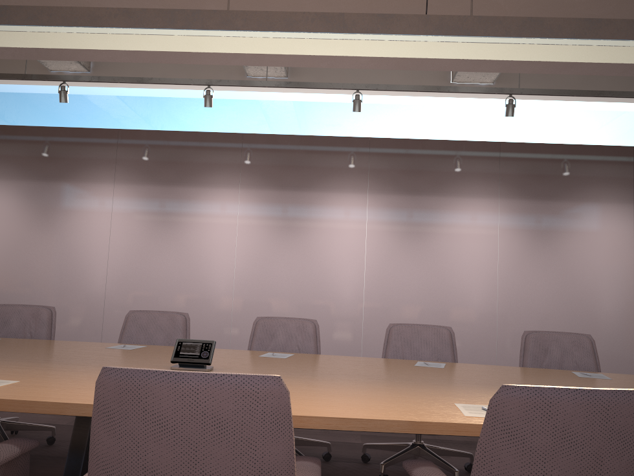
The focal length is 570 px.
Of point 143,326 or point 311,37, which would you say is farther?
point 143,326

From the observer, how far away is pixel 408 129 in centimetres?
729

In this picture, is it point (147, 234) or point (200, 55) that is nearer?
point (200, 55)

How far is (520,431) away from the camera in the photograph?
1428mm

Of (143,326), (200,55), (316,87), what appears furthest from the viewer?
(316,87)

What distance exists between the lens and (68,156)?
7091 millimetres

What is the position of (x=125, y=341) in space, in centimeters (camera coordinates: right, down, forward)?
(-139, 75, 415)

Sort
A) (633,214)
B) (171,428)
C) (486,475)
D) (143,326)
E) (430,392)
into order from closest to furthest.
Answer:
1. (171,428)
2. (486,475)
3. (430,392)
4. (143,326)
5. (633,214)

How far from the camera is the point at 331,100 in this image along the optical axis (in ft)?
24.1

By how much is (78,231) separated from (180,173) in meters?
1.43

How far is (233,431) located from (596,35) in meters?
2.55

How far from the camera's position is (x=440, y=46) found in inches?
113

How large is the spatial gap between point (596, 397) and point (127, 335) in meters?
3.46

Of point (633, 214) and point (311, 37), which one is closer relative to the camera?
point (311, 37)

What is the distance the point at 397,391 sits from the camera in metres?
2.44

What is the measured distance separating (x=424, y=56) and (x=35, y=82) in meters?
6.24

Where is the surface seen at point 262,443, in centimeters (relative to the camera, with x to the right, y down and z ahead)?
(-13, 50, 140)

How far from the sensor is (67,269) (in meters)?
6.96

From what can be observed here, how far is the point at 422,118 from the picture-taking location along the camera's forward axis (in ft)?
23.9

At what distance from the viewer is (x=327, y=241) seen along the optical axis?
6.86 metres

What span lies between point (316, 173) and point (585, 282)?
3394 mm

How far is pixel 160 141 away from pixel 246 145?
1.07 metres

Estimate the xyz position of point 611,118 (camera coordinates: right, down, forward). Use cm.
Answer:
(368, -149, 720)
